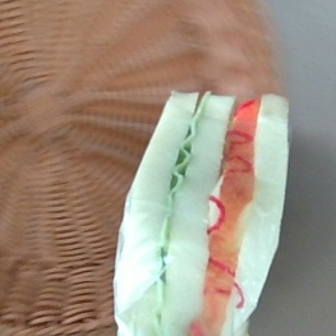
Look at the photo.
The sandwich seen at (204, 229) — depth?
14.8 centimeters

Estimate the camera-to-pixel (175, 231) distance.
14.7 centimeters

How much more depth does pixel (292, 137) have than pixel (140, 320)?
18.5 centimeters

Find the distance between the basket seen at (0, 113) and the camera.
34.8 centimeters

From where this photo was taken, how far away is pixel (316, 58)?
30.5 centimeters

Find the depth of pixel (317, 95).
31.0 centimeters

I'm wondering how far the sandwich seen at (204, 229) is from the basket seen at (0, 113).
24.0 centimeters

